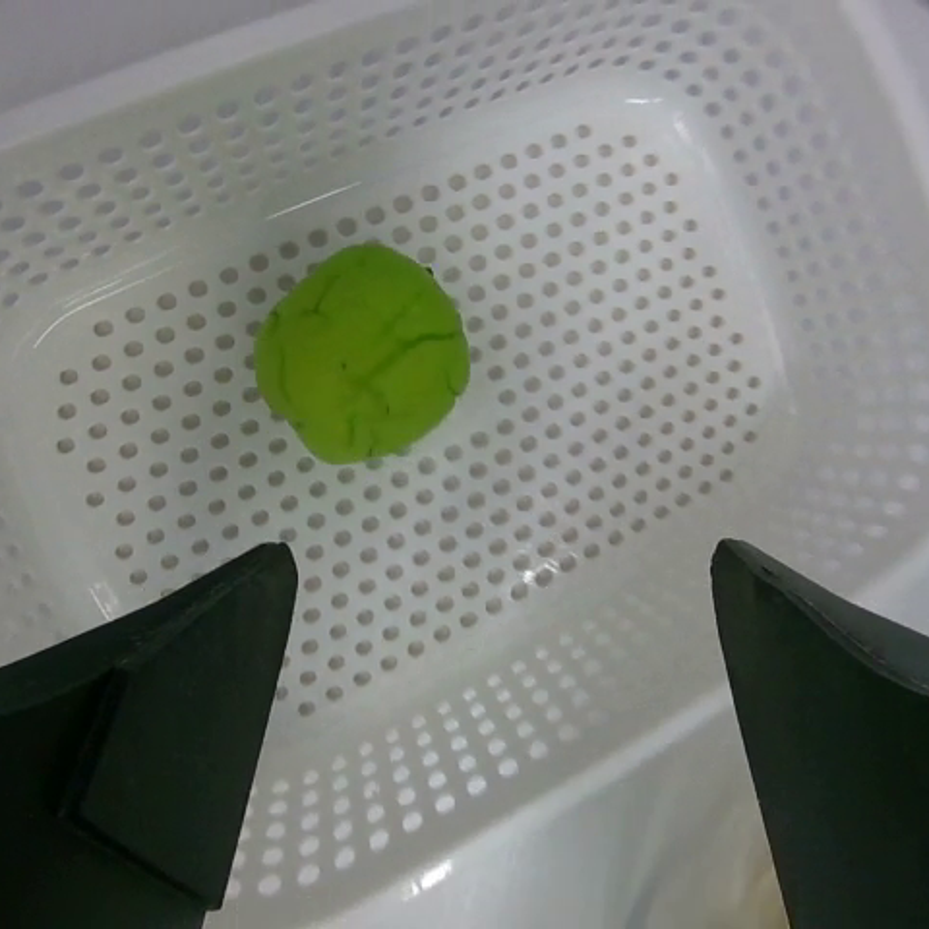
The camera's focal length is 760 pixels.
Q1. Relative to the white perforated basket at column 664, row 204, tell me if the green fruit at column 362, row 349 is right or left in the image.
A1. Left.

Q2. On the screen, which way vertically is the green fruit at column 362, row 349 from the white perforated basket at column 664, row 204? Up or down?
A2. Down.

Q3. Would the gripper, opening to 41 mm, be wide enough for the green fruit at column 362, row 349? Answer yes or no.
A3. No.

